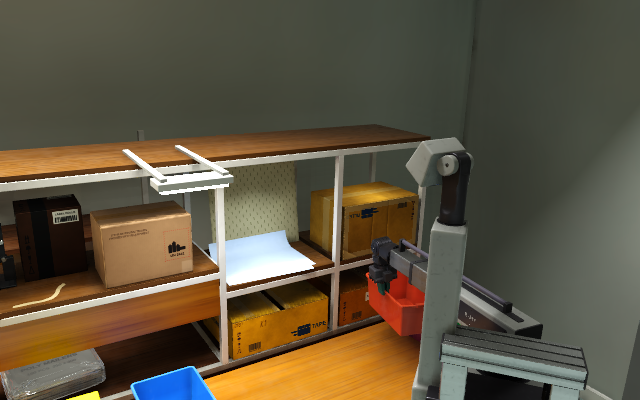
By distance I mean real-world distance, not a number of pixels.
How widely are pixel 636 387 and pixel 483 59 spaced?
7.135 ft

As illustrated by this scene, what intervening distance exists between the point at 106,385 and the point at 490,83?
293.2cm

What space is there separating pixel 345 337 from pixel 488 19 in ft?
7.885

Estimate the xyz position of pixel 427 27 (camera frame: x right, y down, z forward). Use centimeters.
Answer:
(69.3, -111.3, 338.0)

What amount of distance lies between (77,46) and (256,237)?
1173 mm

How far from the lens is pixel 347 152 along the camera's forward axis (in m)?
2.062

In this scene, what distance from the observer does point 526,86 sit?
130.57 inches

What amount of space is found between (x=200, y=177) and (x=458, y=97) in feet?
8.664

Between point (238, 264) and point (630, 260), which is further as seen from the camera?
point (630, 260)

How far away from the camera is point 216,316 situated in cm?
213.0

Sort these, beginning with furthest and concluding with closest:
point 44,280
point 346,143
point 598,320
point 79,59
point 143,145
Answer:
point 598,320 → point 79,59 → point 346,143 → point 143,145 → point 44,280

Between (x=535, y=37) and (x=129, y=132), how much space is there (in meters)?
2.442

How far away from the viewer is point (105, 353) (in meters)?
2.052

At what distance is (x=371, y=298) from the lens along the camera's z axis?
2154mm

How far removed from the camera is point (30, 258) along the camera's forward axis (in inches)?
67.75

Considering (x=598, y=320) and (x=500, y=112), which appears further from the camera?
(x=500, y=112)

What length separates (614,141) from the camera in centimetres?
289.5

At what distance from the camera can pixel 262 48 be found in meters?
2.813

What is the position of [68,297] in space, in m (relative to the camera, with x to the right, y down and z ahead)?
(-0.788, 0.306, 1.642)

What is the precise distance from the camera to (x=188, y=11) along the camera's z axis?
255.8 centimetres

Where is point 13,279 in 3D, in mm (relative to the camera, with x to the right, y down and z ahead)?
(-1015, 263, 1736)

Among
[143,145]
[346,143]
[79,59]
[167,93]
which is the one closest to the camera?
[143,145]

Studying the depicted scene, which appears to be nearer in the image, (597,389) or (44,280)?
(44,280)
